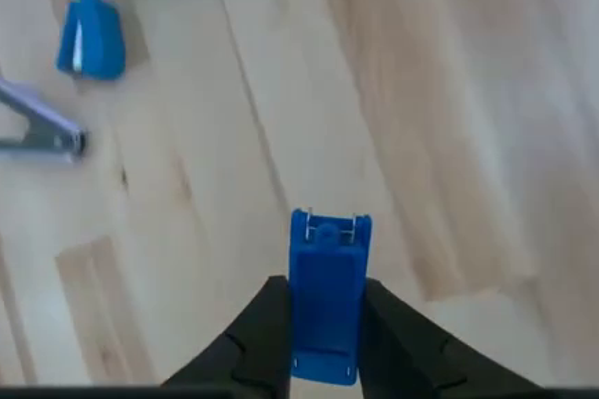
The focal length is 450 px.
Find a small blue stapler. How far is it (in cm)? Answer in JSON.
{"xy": [330, 268], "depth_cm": 9.7}
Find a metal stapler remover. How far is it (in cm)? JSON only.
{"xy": [46, 133], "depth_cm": 22.5}
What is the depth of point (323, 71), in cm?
19.5
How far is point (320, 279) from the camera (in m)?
0.098
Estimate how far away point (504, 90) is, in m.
0.174
